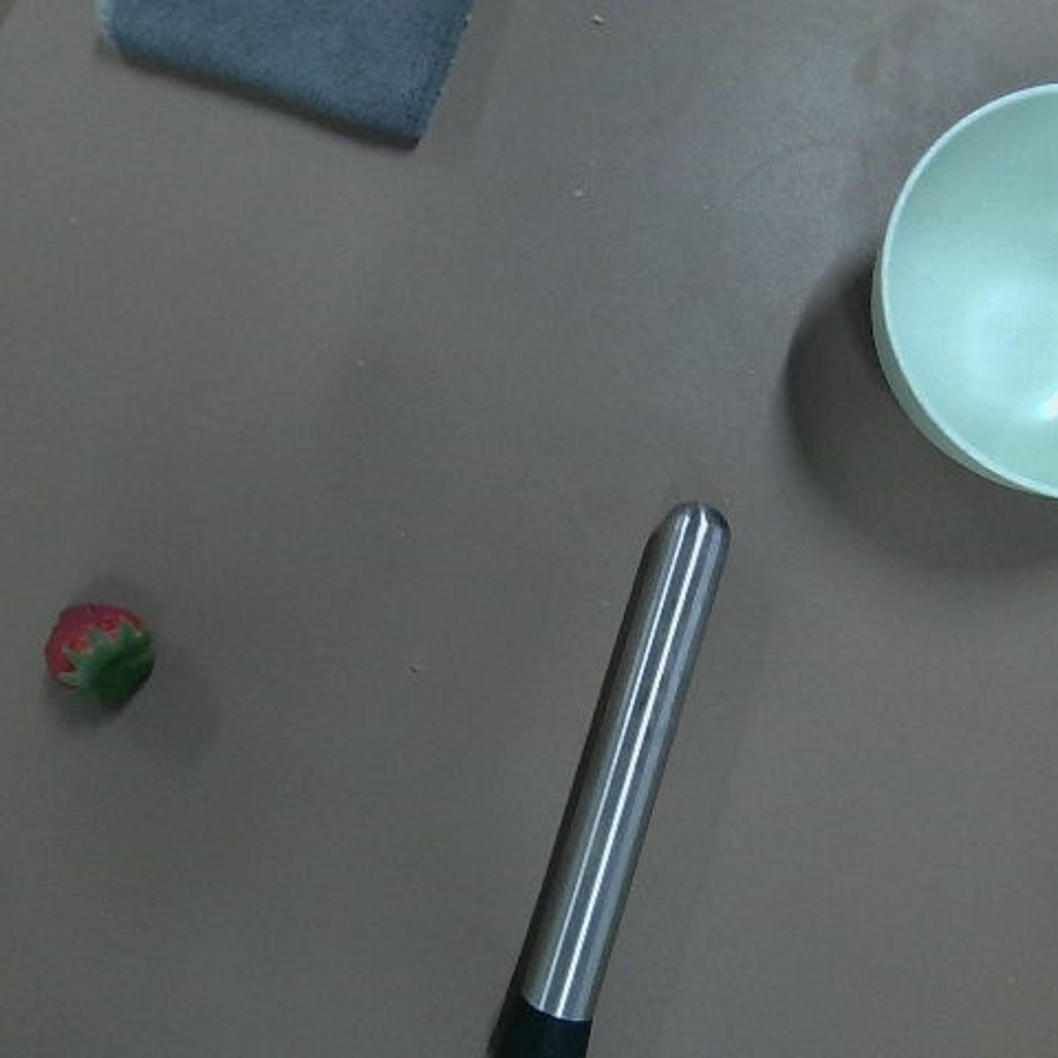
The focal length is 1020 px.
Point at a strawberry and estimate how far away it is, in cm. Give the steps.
Position in the image: (102, 644)
Edge pixels: (55, 628), (148, 674)
Apparent size = √((148 - 55)² + (674 - 628)²) = 104 px
Actual size ≈ 3.2 cm
Distance from the camera = focal length · actual size / apparent size = 1020 · 3.2 / 104 = 31.4 cm
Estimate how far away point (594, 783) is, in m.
0.34
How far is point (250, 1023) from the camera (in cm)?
34.1
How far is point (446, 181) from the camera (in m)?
0.37
